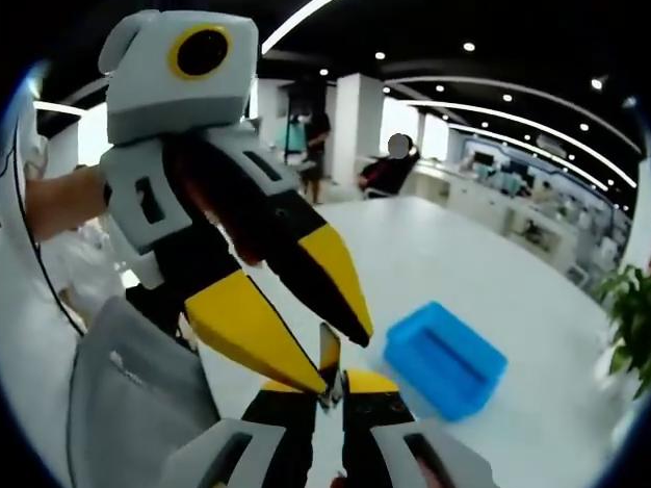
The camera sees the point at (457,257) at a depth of 57.2 centimeters.
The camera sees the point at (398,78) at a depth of 294.4 centimeters.
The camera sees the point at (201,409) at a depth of 18.6 centimeters.
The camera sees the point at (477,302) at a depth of 39.6 centimeters.
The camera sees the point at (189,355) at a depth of 24.1 centimeters.
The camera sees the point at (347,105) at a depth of 326.8 centimeters.
